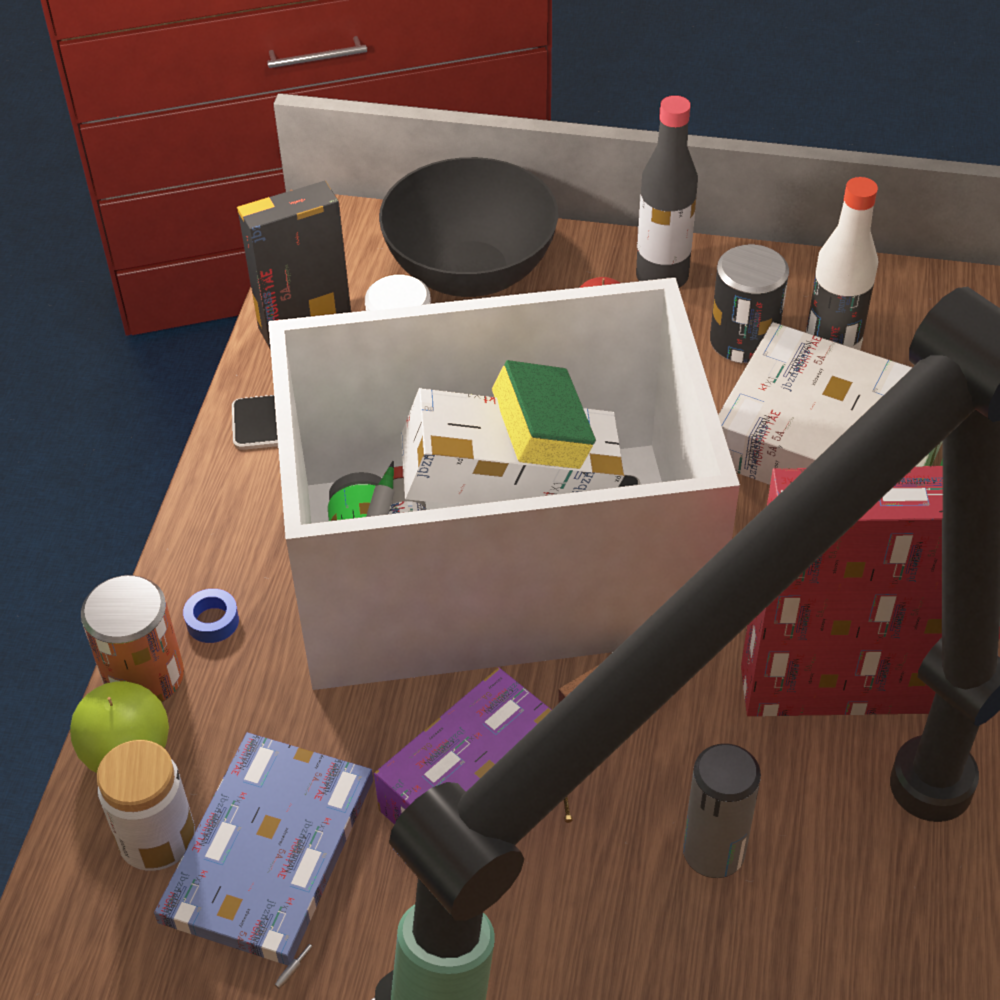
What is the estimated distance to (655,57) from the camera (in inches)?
135.24

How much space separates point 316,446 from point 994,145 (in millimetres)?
2030

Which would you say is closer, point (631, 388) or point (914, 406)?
point (914, 406)

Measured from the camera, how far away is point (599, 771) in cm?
149.1

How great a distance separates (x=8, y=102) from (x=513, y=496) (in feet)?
7.296

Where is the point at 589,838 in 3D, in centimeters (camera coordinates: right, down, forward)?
(7.7, 29.0, 144.8)

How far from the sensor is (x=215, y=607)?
1613 mm

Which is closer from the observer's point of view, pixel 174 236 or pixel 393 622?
pixel 393 622

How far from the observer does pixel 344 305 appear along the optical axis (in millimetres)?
1842

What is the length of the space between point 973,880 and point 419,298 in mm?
768

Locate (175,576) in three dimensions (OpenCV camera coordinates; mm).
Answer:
(-315, 74, 1639)

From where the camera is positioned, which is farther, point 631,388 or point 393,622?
point 631,388

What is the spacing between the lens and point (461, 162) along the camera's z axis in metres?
1.928

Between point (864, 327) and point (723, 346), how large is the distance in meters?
0.148

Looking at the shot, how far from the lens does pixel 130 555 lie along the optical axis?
2612 millimetres

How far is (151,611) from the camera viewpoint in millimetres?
1475

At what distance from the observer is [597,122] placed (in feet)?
10.823
